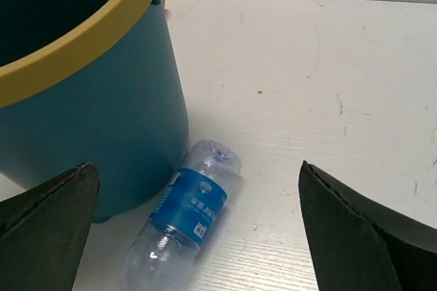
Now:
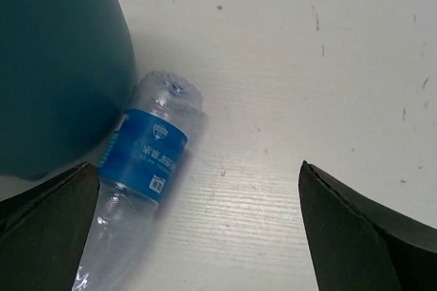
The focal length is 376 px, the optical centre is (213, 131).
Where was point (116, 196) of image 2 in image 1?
[166, 236]
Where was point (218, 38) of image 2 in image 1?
[257, 117]
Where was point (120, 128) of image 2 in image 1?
[174, 183]
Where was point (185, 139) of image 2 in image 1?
[225, 196]
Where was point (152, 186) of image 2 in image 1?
[196, 231]
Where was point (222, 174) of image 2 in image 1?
[254, 229]
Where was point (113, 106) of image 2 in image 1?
[169, 166]
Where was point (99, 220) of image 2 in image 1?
[152, 255]
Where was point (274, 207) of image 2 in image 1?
[298, 261]
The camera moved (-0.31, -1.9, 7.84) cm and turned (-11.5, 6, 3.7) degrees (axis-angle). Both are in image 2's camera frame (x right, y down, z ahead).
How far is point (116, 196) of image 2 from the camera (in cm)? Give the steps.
Same point in image 1: (166, 236)
Lens distortion: small
Corrected for the turn = (166, 236) rotated by (11.5, -6, -3.7) degrees = (132, 163)
Parallax in y = 163 - 196 = -33 px
Pixels from centre = 163 - 131 = 32 px
Depth = (focal length * move down - pixels from centre * move ahead) / parallax = (376 * (-1.9) - 32 * 7.84) / (-33) = (-714.4 - 250.88) / (-33) = -965.28 / (-33) = 29.3 cm
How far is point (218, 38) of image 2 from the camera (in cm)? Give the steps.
Same point in image 1: (257, 117)
Lens distortion: small
Corrected for the turn = (257, 117) rotated by (11.5, -6, -3.7) degrees = (215, 39)
Parallax in x = 215 - 218 = -3 px, too small to triangulate
Depth ≈ 41.7 cm
